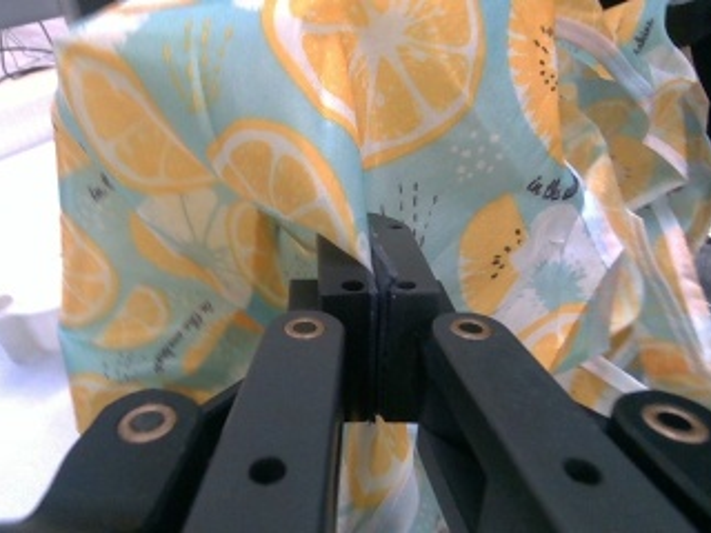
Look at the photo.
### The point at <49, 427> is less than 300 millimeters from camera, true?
Yep

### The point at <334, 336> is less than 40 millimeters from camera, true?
Nope

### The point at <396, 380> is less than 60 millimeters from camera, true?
Nope

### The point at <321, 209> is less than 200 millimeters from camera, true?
Yep

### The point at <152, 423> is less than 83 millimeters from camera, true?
Yep

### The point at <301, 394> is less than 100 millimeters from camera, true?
Yep

